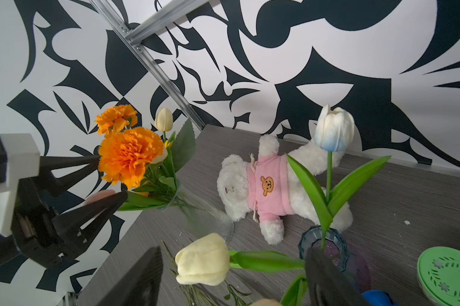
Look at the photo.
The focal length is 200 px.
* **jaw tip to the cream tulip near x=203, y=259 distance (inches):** 3.0
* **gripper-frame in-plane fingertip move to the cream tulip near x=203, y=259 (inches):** left by 1.2 and down by 2.2
